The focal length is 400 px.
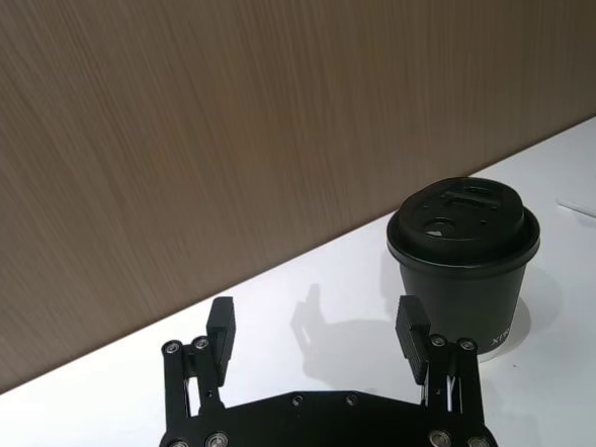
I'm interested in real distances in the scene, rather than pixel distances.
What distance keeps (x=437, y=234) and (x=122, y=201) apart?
0.820 ft

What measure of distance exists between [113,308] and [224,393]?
0.141m

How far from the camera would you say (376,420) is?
0.112m

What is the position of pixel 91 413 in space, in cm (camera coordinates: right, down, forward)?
(-15.8, 14.5, 30.1)

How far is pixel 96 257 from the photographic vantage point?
0.339 meters

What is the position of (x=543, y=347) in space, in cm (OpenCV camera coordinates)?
(16.8, 8.4, 26.6)

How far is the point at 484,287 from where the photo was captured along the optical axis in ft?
0.722

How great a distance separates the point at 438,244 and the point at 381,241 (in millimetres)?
197

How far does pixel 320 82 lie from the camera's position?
371mm

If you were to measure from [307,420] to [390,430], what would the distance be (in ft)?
0.077

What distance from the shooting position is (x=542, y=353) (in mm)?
263

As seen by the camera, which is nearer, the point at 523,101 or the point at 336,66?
the point at 336,66

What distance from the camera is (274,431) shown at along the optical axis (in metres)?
0.110

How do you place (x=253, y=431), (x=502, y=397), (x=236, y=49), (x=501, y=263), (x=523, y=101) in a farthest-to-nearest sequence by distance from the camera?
(x=523, y=101) → (x=236, y=49) → (x=502, y=397) → (x=501, y=263) → (x=253, y=431)

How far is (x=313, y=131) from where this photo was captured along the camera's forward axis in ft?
1.269

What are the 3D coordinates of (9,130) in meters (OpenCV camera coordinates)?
(-0.203, -0.065, 0.280)

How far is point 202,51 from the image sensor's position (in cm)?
31.7

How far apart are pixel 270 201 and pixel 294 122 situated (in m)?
0.079

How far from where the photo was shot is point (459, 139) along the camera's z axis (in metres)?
0.476

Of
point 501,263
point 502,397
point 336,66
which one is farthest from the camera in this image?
point 336,66

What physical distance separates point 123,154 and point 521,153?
19.03 inches

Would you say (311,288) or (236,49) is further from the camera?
(311,288)

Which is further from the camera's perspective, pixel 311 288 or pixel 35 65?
pixel 311 288
